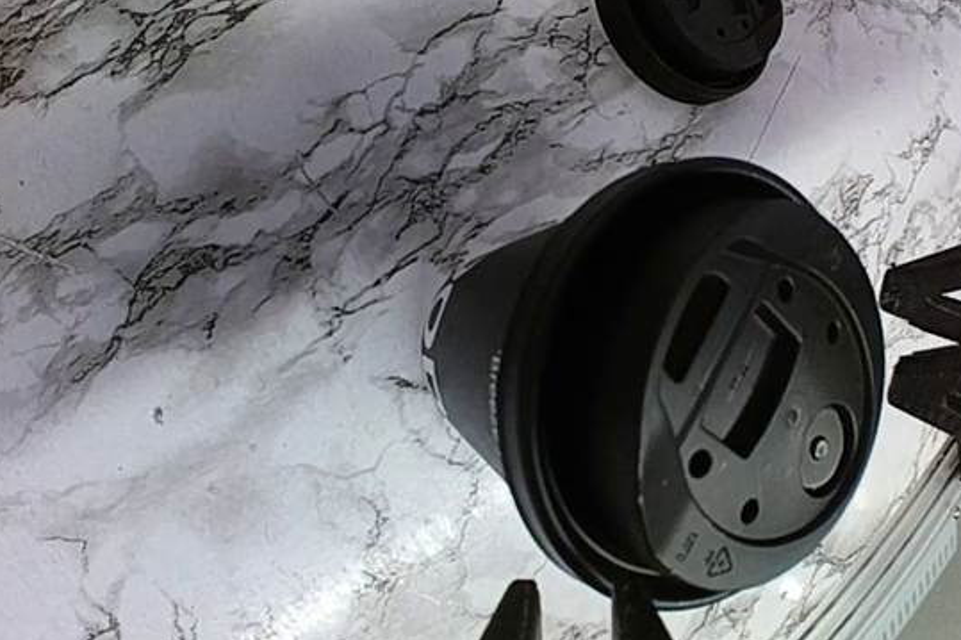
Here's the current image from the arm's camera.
Looking from the camera, on which side of the black lid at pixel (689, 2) would you fail to find the marble, left or right?
=> right
Does moving the black lid to the image centre require decreasing its x-coordinate?
=> yes
Suppose a sheet of paper hides the photo's right half. Would most of the marble be hidden?
=> no
